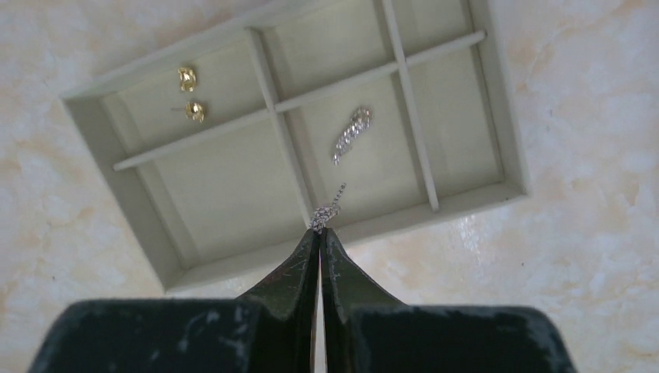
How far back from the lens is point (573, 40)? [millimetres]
175 millimetres
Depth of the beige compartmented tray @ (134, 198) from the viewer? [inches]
8.2 inches
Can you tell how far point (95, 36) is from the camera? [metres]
0.197 metres
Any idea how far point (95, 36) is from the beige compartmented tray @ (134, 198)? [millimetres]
99 millimetres
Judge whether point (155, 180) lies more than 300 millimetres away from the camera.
Nope
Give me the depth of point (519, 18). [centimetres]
17.4 centimetres
